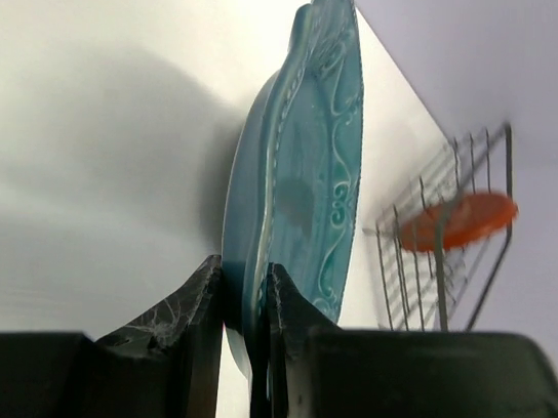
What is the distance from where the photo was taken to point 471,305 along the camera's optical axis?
86.3 cm

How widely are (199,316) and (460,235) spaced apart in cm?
52.3

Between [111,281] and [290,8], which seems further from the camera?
[290,8]

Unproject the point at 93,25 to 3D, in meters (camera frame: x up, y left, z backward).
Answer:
(0.121, 0.122, -0.263)

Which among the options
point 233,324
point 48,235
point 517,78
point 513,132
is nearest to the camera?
point 233,324

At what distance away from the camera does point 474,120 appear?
73.3 centimetres

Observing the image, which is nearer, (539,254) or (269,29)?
(269,29)

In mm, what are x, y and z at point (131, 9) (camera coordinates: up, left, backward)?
(141, 104, -283)

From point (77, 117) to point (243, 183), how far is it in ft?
0.61

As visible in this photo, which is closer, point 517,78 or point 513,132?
point 517,78

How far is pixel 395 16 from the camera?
0.53 m

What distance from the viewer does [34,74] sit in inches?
9.32

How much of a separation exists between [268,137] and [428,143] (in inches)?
27.49

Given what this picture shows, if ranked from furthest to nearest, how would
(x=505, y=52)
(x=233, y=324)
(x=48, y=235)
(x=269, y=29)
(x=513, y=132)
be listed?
(x=513, y=132) → (x=505, y=52) → (x=269, y=29) → (x=48, y=235) → (x=233, y=324)

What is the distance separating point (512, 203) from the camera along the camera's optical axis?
57.2 centimetres

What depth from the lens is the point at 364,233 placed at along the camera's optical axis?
0.58 metres

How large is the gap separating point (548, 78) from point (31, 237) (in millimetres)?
662

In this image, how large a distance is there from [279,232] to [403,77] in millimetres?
516

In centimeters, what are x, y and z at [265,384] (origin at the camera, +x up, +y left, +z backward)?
(-4.8, 0.4, -10.8)

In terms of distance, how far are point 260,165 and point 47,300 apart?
0.21 m

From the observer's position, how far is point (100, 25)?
0.27 meters

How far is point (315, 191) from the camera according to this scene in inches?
9.31

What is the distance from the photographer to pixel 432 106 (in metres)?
0.72
